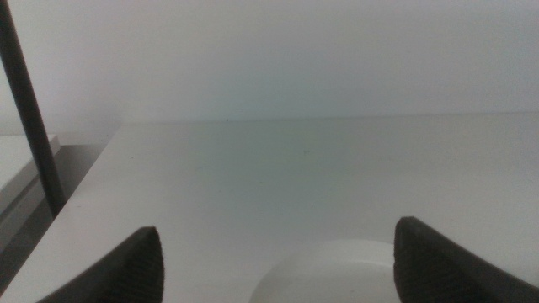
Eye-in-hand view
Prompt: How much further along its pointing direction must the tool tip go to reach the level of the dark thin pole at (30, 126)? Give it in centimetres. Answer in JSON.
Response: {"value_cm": 30.2}

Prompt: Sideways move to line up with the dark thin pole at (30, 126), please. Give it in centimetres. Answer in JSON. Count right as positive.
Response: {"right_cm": -26.5}

